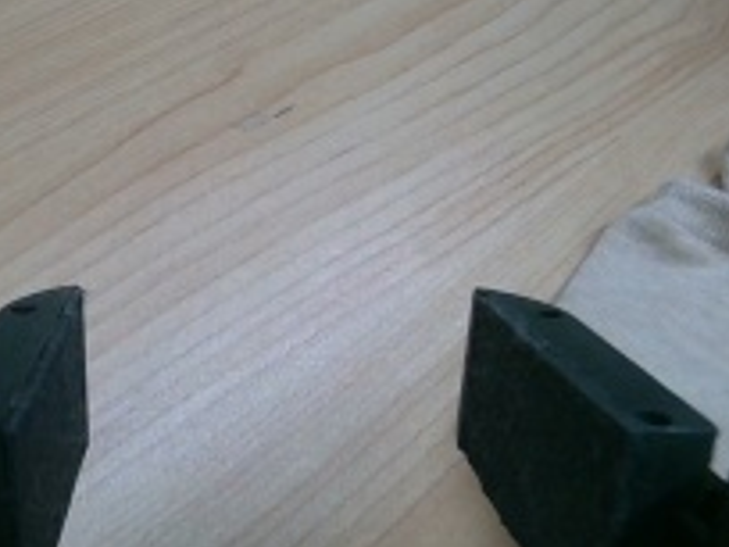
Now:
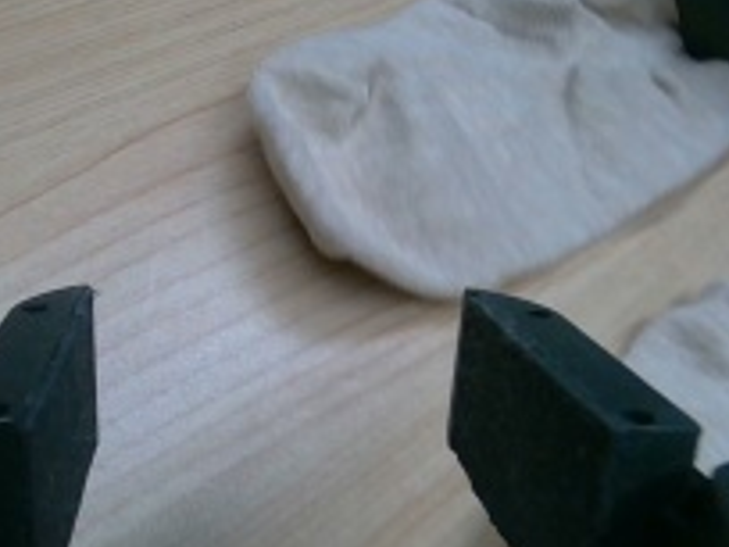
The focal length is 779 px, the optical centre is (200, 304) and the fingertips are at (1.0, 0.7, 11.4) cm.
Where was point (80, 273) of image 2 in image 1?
[106, 241]
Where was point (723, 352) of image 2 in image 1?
[676, 240]
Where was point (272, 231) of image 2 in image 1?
[268, 188]
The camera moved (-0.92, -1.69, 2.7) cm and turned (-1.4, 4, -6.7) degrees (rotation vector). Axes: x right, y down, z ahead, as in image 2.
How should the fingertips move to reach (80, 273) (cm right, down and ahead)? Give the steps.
In image 1: (106, 241)
Lens distortion: small
Corrected for the turn = (106, 241) rotated by (1.4, -4, 6.7) degrees = (59, 207)
Shift in y = 207 - 273 = -66 px
Pixels from centre = 207 - 304 = -97 px
Depth = (focal length * move down - pixels from centre * move ahead) / shift = (779 * (-1.69) - (-97) * 2.7) / (-66) = (-1316.51 - (-261.9)) / (-66) = -1054.61 / (-66) = 16.0 cm
Right of the camera = (x - centre x) * depth / focal length = (80 - 200) * 16.0 / 779 = -2.5 cm
Down from the camera = (y - centre y) * depth / focal length = (273 - 304) * 16.0 / 779 = -0.6 cm
From the fingertips = (right, down, depth) - fingertips = (-2.5, -0.6, 16.0) - (1.0, 0.7, 11.4) = (-3.5, -1.3, 4.6) cm
If I closed now, would that point be between the fingertips? no
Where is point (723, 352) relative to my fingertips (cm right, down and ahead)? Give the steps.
In image 1: (676, 240)
Lens distortion: small
Corrected for the turn = (676, 240) rotated by (1.4, -4, 6.7) degrees = (610, 275)
Shift in x = 610 - 723 = -113 px
Pixels from centre = 610 - 200 = 410 px
Depth = (focal length * move right - pixels from centre * move ahead) / shift = (779 * (-0.92) - 410 * 2.7) / (-113) = (-716.68 - 1107) / (-113) = -1823.68 / (-113) = 16.1 cm
Right of the camera = (x - centre x) * depth / focal length = (723 - 200) * 16.1 / 779 = 10.8 cm
Down from the camera = (y - centre y) * depth / focal length = (352 - 304) * 16.1 / 779 = 1.0 cm
From the fingertips = (right, down, depth) - fingertips = (10.8, 1.0, 16.1) - (1.0, 0.7, 11.4) = (9.8, 0.3, 4.7) cm
If I closed now, would that point be between the fingertips? no
